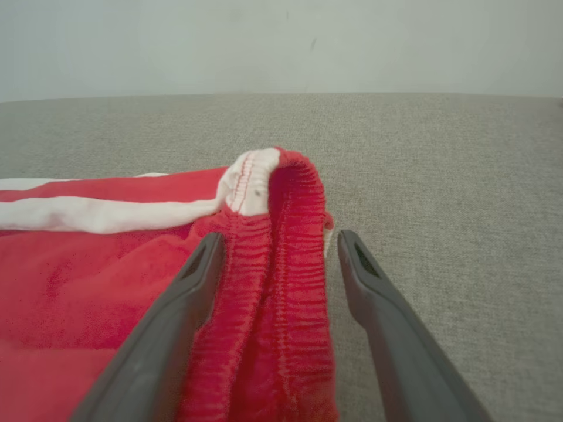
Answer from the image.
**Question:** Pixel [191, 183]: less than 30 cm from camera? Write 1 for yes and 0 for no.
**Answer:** 1

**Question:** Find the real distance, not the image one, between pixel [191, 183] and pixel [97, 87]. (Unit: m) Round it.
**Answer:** Approximately 0.52 m.

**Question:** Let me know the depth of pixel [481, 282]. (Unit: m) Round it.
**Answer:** The depth is 0.13 m.

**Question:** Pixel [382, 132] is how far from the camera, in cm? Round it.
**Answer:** Roughly 23 cm from the viewpoint.

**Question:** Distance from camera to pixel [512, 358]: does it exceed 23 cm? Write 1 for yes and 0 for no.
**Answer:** 0

